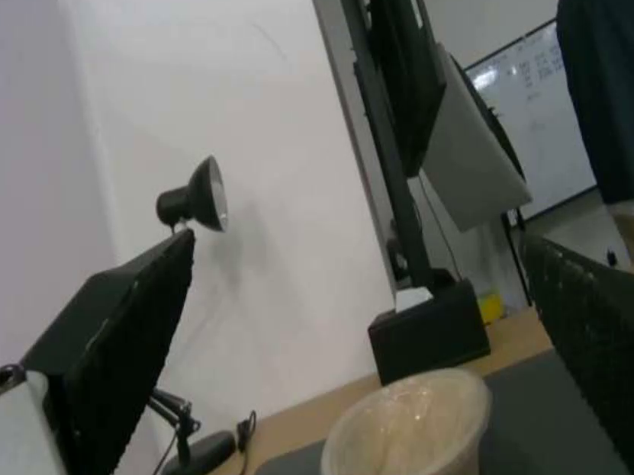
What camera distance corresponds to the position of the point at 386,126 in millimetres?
981

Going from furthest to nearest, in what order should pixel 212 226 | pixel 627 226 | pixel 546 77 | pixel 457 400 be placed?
pixel 546 77
pixel 627 226
pixel 212 226
pixel 457 400

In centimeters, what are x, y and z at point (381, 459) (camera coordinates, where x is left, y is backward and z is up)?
(-6.8, -39.6, -17.9)

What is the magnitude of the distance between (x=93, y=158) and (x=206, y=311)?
0.481 meters

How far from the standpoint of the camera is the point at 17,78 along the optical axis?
3.012 ft

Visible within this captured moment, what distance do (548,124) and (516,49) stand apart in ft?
1.422

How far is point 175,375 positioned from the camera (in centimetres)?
100.7

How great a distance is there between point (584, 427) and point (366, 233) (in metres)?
0.558

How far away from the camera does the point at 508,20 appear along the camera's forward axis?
2.650m

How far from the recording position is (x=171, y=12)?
984 mm

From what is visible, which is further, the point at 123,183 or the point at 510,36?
the point at 510,36

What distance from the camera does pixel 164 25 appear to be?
990mm

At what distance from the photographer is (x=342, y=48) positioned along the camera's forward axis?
3.027 meters

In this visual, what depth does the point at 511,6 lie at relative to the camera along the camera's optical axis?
2.647 meters

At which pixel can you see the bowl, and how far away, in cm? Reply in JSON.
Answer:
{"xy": [409, 426], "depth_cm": 40.8}

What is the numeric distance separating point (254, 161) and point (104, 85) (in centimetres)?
50.0

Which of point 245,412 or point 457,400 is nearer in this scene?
point 457,400

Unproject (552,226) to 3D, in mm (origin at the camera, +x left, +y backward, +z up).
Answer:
(-1626, -2530, 55)
